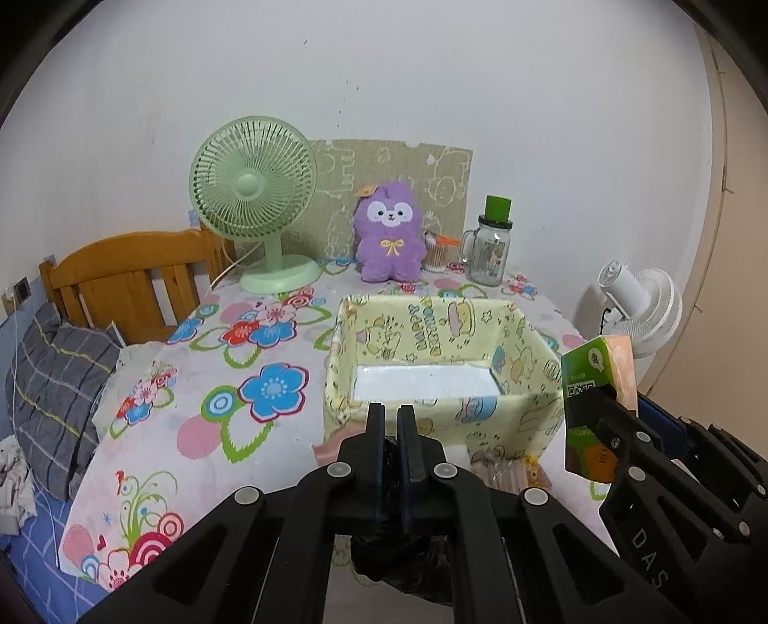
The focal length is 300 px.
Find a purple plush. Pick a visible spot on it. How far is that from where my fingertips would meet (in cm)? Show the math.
Where the fingertips would meet: at (386, 412), depth ≈ 13.1 cm
Purple plush: at (388, 220), depth ≈ 54.6 cm
Forward = object depth - fingertip depth = 54.6 - 13.1 = 41.5 cm
Right of the fingertips ≈ 0.2 cm
Down from the fingertips ≈ -25.9 cm
Distance = √(forward² + right² + down²) = √(41.5² + 0.2² + (-25.9)²) = 48.9 cm
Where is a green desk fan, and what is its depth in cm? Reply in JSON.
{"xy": [254, 172], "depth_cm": 36.0}
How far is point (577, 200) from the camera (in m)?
0.619
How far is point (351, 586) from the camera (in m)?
0.155
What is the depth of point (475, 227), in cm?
66.3
